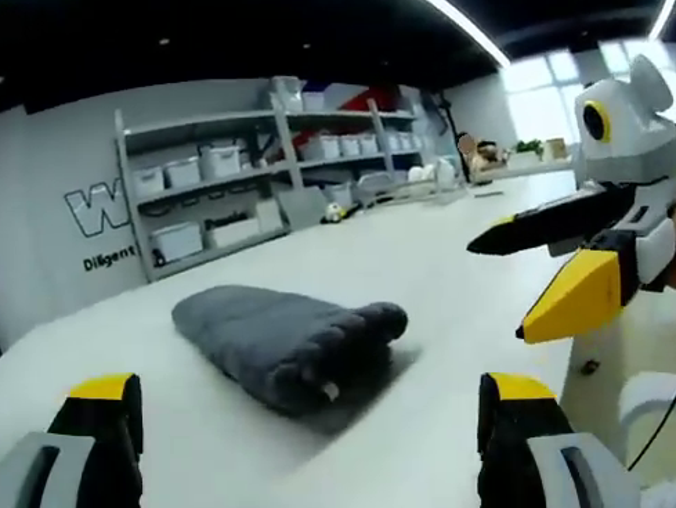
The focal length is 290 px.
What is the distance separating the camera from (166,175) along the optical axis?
2.10 metres

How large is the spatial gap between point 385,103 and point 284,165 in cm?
294.3

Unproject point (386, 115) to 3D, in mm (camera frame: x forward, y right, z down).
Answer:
(3535, 672, -1813)

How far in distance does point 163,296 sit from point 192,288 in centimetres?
9.3

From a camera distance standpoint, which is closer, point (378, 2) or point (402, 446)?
point (402, 446)

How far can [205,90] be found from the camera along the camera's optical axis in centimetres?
266.8

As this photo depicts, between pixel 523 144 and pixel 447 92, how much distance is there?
9.903 feet

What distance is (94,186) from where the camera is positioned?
1928mm

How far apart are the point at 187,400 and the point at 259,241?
8.455 ft

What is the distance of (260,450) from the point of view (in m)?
0.15

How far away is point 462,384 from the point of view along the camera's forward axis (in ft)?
0.56

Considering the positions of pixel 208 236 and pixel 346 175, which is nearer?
pixel 208 236

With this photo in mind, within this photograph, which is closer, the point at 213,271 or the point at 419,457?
the point at 419,457

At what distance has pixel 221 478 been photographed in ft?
0.41

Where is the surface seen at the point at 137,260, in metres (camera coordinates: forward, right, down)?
(2.257, -1.848, 0.072)

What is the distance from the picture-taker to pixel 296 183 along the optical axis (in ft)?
8.77

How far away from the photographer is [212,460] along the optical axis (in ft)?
0.46

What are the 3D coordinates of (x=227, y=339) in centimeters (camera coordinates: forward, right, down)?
(22.0, -8.9, 7.1)

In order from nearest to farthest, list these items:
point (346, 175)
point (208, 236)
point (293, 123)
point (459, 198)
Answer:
point (459, 198)
point (208, 236)
point (293, 123)
point (346, 175)

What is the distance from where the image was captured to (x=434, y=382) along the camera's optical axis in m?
0.18

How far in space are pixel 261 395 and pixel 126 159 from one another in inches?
88.29

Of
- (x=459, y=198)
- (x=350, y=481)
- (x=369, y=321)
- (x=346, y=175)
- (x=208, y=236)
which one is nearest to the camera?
(x=350, y=481)

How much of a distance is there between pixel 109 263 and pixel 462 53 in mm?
6123
